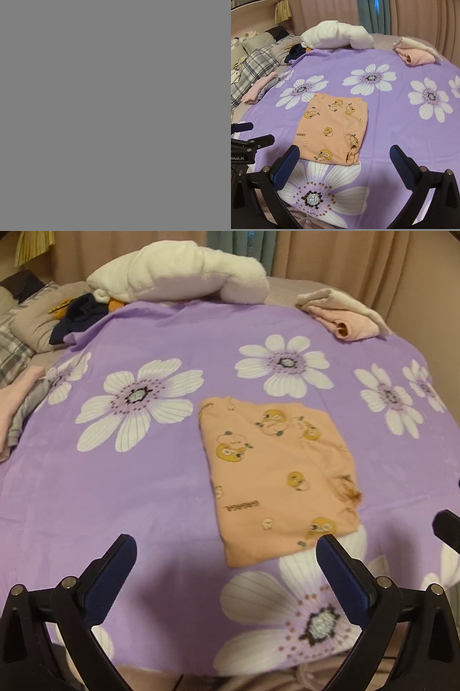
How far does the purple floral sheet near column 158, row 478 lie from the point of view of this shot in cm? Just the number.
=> 28.0
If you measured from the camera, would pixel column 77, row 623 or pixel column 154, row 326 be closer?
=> pixel column 77, row 623
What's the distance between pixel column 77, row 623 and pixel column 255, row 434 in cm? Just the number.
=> 28.2
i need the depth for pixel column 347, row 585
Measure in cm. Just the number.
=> 7.1
